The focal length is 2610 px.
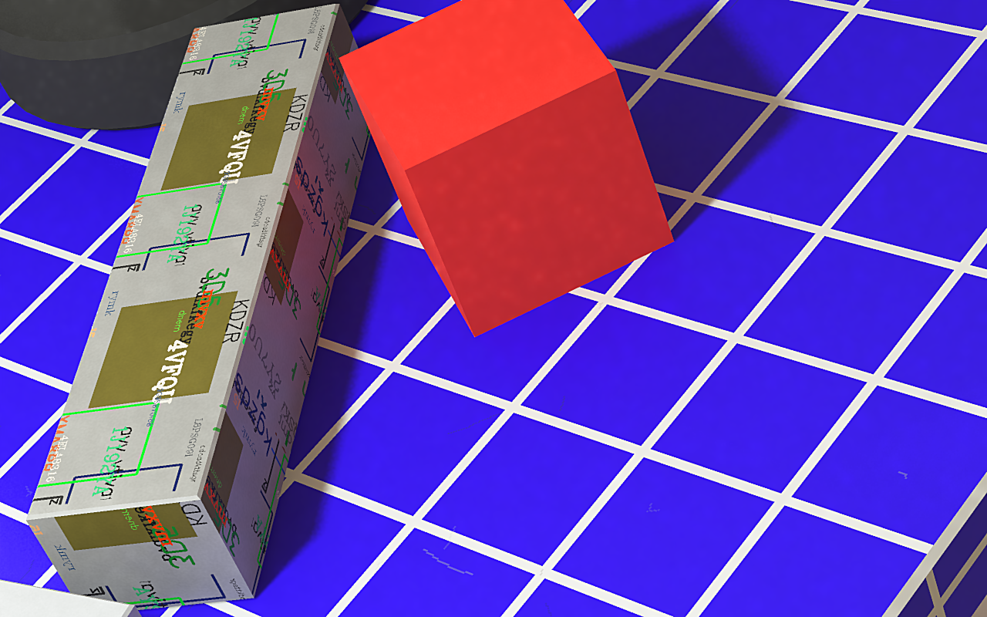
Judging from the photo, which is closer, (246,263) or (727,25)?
(246,263)

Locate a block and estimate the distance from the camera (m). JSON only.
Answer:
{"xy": [509, 153], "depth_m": 0.653}

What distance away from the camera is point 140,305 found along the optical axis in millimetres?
673

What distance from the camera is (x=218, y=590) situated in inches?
25.01

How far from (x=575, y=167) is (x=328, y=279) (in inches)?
3.43

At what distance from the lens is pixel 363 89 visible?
26.65 inches

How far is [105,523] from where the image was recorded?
62.3 cm

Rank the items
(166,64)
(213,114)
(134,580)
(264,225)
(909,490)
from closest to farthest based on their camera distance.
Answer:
(909,490) → (134,580) → (264,225) → (213,114) → (166,64)

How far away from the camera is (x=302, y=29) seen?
2.444 feet

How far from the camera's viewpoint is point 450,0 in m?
0.802

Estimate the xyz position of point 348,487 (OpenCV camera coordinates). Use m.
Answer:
(-0.036, 0.045, 0.656)

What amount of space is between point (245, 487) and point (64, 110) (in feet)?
0.673

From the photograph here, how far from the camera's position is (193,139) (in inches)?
28.38

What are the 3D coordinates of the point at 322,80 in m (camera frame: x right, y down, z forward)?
(-0.048, -0.064, 0.729)

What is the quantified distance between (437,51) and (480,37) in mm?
12

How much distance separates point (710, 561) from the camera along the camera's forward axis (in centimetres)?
60.1

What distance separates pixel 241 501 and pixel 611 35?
203 mm

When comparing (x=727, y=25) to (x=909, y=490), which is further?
(x=727, y=25)
